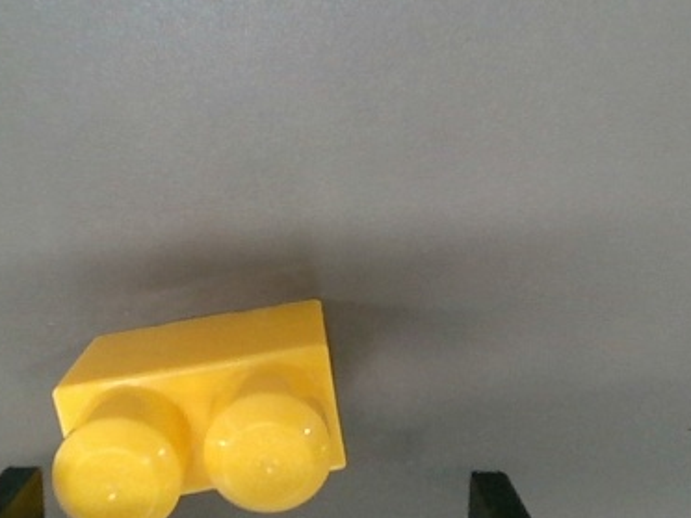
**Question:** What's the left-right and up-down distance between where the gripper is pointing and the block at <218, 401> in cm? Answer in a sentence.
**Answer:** Shift 0.8 centimetres to the left and 2.3 centimetres up.

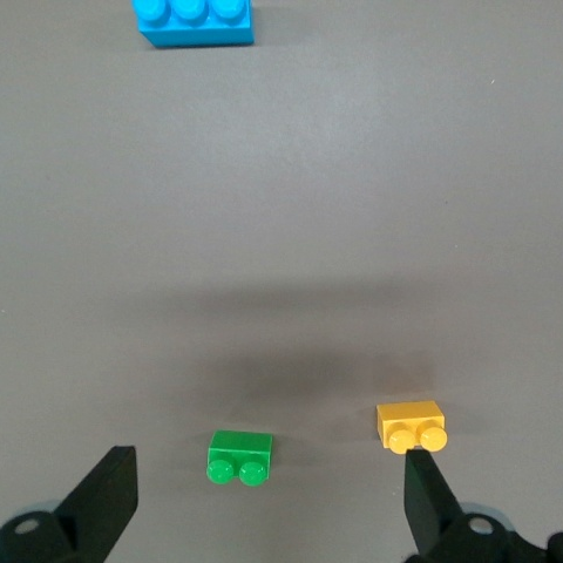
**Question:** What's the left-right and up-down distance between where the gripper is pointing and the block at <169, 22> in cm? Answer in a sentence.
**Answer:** Shift 10.0 centimetres to the left and 26.3 centimetres up.

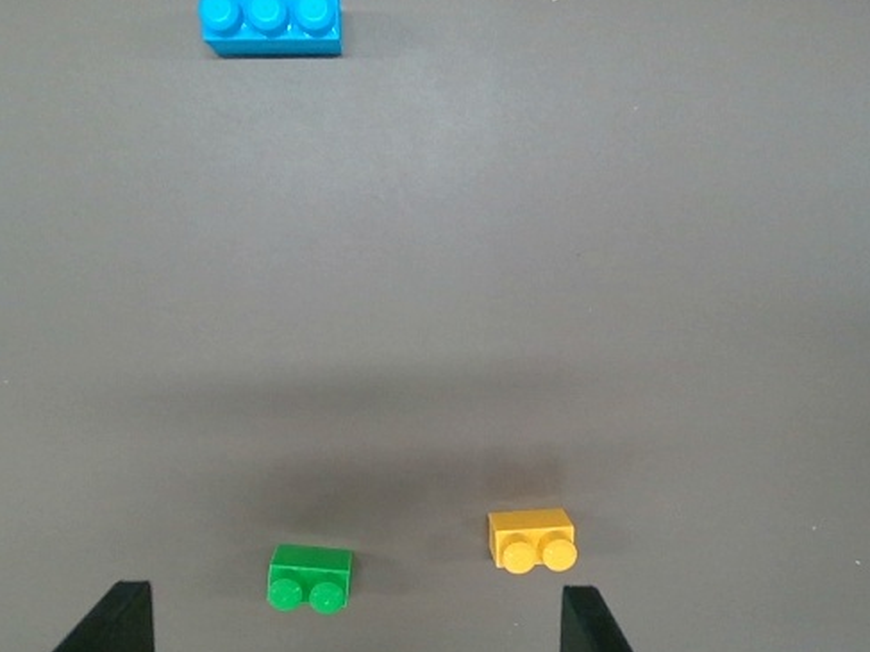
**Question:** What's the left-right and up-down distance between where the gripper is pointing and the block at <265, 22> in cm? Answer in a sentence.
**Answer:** Shift 8.3 centimetres to the left and 24.7 centimetres up.

